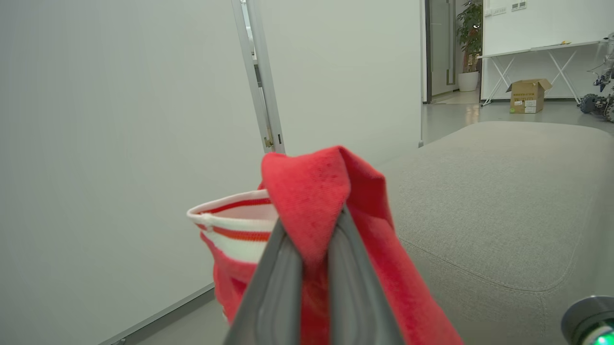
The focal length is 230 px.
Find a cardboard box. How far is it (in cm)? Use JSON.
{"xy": [527, 95], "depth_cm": 253.6}
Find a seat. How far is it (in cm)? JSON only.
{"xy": [503, 191], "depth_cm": 51.3}
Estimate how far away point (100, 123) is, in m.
0.560
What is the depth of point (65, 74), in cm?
49.9
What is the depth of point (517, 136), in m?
0.816
